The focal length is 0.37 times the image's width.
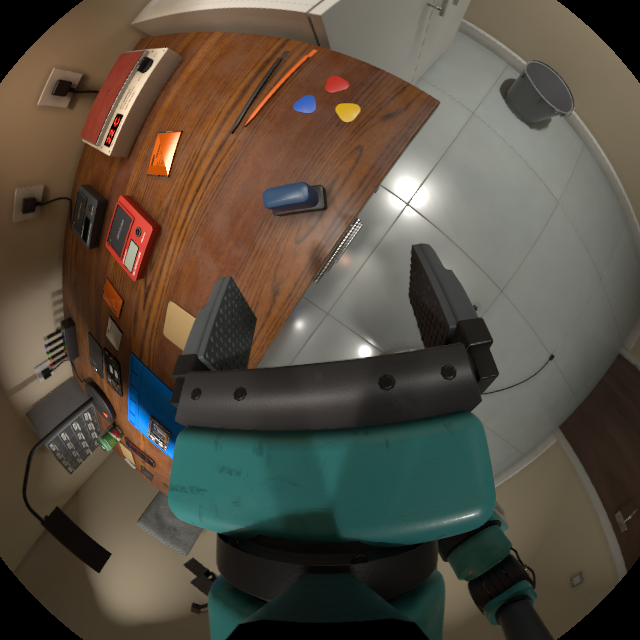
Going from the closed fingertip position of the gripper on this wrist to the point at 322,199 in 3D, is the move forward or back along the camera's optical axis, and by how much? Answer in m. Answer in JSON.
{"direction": "forward", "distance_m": 0.102}

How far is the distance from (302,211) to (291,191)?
4.6 cm

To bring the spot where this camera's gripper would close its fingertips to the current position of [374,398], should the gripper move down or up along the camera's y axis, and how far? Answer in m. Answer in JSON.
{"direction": "down", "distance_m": 0.040}

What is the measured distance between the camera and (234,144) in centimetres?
23.8

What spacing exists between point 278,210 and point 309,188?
45 mm

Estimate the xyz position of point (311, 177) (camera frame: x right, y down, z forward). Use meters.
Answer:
(-0.010, -0.163, 0.242)

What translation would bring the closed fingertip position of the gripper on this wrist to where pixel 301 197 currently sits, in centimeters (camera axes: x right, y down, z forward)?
(-1.9, -9.1, 6.6)

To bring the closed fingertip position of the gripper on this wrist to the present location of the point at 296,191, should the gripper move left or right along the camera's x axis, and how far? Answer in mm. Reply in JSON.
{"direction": "left", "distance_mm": 23}

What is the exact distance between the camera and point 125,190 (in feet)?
0.931

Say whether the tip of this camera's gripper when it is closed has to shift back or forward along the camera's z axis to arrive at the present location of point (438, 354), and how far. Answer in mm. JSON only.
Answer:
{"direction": "back", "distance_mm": 68}

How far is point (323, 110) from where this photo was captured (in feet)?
0.678

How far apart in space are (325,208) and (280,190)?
0.205ft

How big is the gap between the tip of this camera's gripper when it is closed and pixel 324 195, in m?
0.154

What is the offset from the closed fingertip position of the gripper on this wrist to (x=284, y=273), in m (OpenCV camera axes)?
(-0.046, -0.038, 0.160)

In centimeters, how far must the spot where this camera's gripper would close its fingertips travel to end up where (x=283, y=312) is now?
18.6

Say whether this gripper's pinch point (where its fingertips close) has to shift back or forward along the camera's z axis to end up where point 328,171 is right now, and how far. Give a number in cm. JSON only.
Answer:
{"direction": "forward", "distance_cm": 10.6}

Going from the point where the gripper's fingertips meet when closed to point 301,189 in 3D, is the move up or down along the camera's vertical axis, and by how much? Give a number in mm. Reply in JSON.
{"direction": "up", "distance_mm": 98}

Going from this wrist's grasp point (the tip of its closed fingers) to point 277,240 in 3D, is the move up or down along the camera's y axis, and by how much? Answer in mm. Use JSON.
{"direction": "up", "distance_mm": 77}

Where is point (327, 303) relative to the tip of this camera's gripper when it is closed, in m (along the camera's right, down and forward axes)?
(0.032, -0.056, 0.957)

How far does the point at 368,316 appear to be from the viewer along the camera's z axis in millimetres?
1073
